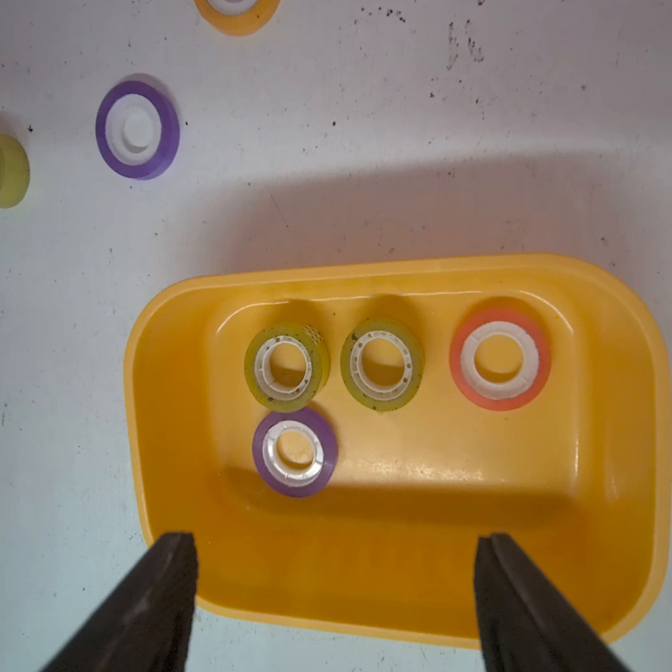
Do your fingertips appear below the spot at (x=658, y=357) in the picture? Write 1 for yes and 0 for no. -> 1
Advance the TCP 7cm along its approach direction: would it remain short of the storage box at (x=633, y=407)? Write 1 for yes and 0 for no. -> 1
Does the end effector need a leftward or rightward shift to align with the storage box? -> right
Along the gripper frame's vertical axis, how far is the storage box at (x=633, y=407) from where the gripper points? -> down by 3.6cm
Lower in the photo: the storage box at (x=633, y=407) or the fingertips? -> the fingertips
